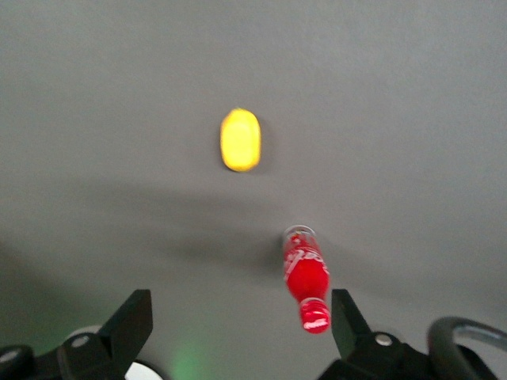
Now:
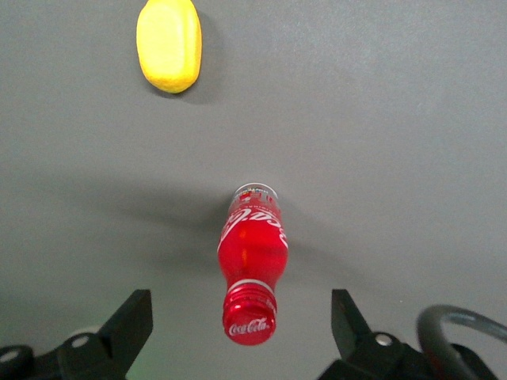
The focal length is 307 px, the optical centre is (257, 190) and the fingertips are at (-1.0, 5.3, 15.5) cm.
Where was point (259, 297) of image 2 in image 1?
[319, 307]
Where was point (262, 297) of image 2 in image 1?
[321, 307]
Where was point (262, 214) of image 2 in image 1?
[310, 253]
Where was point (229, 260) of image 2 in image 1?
[296, 285]
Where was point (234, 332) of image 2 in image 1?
[307, 326]
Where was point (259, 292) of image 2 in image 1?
[319, 304]
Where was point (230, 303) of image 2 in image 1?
[304, 311]
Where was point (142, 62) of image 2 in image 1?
[224, 156]
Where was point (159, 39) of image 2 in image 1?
[236, 143]
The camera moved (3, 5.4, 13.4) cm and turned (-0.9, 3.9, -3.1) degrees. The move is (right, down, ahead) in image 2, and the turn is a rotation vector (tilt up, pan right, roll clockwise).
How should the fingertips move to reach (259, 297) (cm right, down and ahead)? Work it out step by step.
Match in image 1: (319, 307)
Lens distortion: small
Without the rotation = (319, 307) rotated by (0.9, -3.9, 3.1) degrees = (291, 303)
Parallax in x = 291 - 259 = 32 px
Pixels from centre = 291 - 257 = 34 px
Depth = (focal length * move right - pixels from centre * move ahead) / parallax = (307 * 3 - 34 * 13.4) / 32 = (921 - 455.6) / 32 = 465.4 / 32 = 14.5 cm
Right of the camera = (x - centre x) * depth / focal length = (259 - 257) * 14.5 / 307 = 0.1 cm
Down from the camera = (y - centre y) * depth / focal length = (297 - 190) * 14.5 / 307 = 5.1 cm
From the fingertips = (right, down, depth) - fingertips = (0.1, 5.1, 14.5) - (-1.0, 5.3, 15.5) = (1.1, -0.2, -1.0) cm
Would closing now pinch that exact spot? yes
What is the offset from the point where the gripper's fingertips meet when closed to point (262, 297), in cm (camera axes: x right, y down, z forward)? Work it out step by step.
Match in image 1: (321, 307)
Lens distortion: small
Without the rotation = (321, 307) rotated by (0.9, -3.9, 3.1) degrees = (293, 303)
Parallax in x = 293 - 262 = 31 px
Pixels from centre = 293 - 257 = 36 px
Depth = (focal length * move right - pixels from centre * move ahead) / parallax = (307 * 3 - 36 * 13.4) / 31 = (921 - 482.4) / 31 = 438.6 / 31 = 14.1 cm
Right of the camera = (x - centre x) * depth / focal length = (262 - 257) * 14.1 / 307 = 0.2 cm
Down from the camera = (y - centre y) * depth / focal length = (297 - 190) * 14.1 / 307 = 4.9 cm
From the fingertips = (right, down, depth) - fingertips = (0.2, 4.9, 14.1) - (-1.0, 5.3, 15.5) = (1.2, -0.4, -1.4) cm
Would closing now pinch that exact spot? yes
